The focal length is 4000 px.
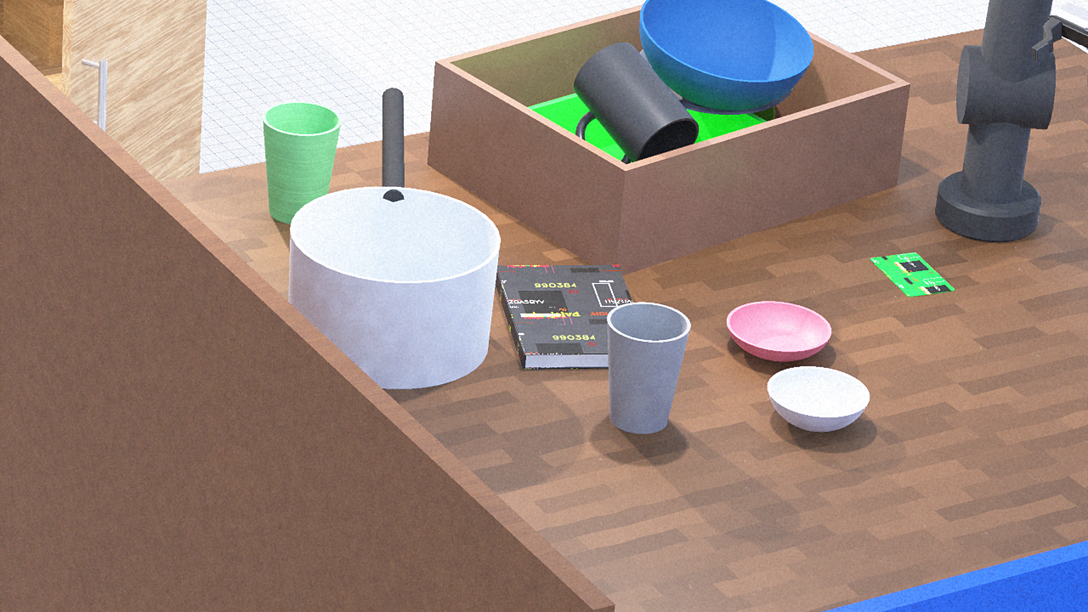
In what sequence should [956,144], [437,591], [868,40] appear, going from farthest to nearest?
[868,40], [956,144], [437,591]

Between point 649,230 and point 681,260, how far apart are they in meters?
0.060

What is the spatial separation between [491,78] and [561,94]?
110 millimetres

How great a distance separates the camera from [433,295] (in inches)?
147.01

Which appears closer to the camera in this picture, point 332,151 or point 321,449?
point 321,449

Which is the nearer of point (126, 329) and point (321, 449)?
point (321, 449)

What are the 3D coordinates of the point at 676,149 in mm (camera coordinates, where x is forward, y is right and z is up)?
(4066, 134, 159)

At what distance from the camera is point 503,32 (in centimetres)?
675.8

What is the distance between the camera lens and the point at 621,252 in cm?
400.2

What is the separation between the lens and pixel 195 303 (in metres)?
3.603

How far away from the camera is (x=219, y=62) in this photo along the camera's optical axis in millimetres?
6560

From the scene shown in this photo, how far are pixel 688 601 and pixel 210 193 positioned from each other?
86.4 cm

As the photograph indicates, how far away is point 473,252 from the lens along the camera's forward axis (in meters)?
3.879

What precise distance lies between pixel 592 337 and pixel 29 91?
59.1cm

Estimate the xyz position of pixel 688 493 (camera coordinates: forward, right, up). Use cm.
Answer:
(364.7, 13.2, -17.1)

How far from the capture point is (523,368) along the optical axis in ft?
12.562

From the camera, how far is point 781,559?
11.672 feet
